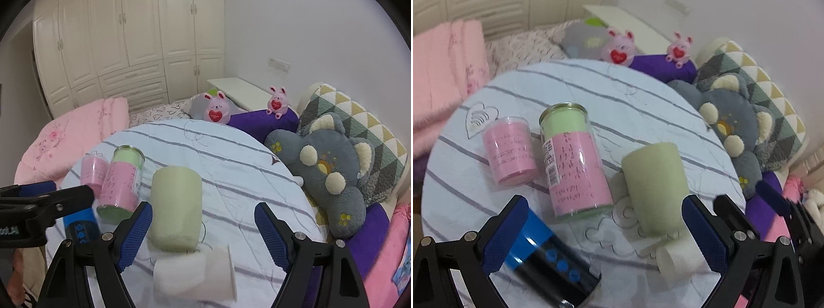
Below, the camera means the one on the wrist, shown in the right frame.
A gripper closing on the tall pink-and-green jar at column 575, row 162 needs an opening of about 6.0 cm.
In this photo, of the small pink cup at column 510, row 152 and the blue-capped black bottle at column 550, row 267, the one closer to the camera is the blue-capped black bottle.
